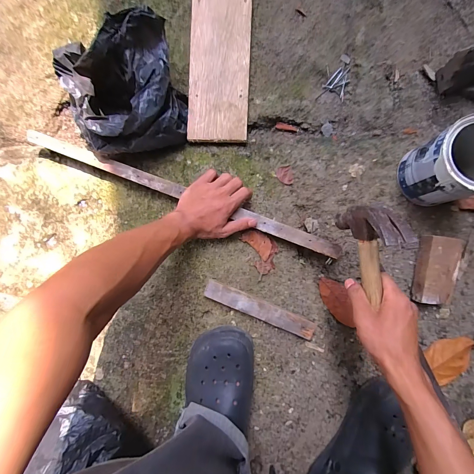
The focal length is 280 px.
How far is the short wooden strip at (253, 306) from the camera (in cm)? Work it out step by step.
Endpoints: (206, 286), (314, 332)
True size ≈ 21.4 cm
Size in the image = sqrt((314 - 206)^2 + (332 - 286)^2) = 117 px
Depth = focal length * true size / size in the image = 280 * 21.4 / 117 = 51.2 cm
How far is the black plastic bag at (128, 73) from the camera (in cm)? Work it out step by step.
Endpoints: (106, 12), (145, 151)
True size ≈ 24.5 cm
Size in the image = sqrt((145 - 106)^2 + (151 - 12)^2) = 144 px
Depth = focal length * true size / size in the image = 280 * 24.5 / 144 = 47.6 cm
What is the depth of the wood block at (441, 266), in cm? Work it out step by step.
Endpoints: (444, 236), (432, 305)
True size ≈ 12.2 cm
Size in the image = sqrt((444 - 432)^2 + (305 - 236)^2) = 70 px
Depth = focal length * true size / size in the image = 280 * 12.2 / 70 = 48.8 cm
